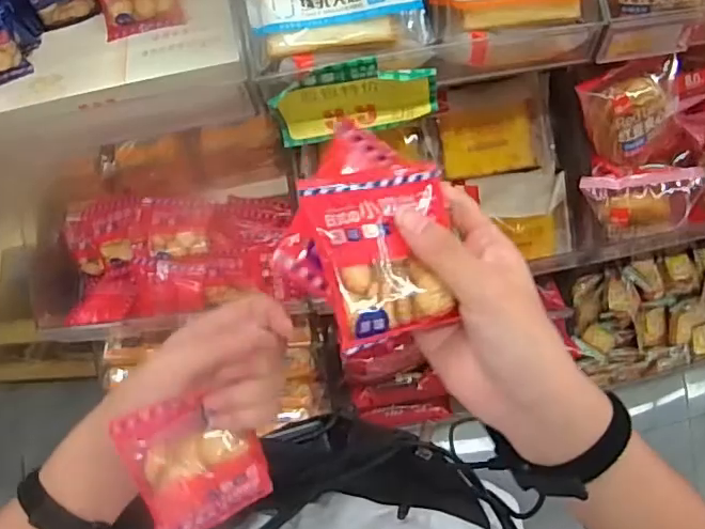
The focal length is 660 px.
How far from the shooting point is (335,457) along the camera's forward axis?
482 mm

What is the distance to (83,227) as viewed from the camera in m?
0.712

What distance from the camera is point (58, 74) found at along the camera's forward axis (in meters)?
0.551

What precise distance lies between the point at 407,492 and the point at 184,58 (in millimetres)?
405

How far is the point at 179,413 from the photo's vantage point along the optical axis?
342mm

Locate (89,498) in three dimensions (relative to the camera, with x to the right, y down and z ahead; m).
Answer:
(-0.146, 0.142, 0.348)

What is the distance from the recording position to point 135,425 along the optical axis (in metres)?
0.327

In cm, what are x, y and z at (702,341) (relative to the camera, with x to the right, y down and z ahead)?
(48.0, 11.6, 80.3)

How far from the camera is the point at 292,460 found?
0.487 meters

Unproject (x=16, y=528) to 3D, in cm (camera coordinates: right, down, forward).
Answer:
(-18.5, 16.3, 32.9)

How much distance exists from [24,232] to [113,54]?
0.793 feet

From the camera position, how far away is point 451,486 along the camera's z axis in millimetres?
496

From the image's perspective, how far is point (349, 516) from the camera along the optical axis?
0.464 m

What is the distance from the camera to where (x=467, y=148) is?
26.43 inches
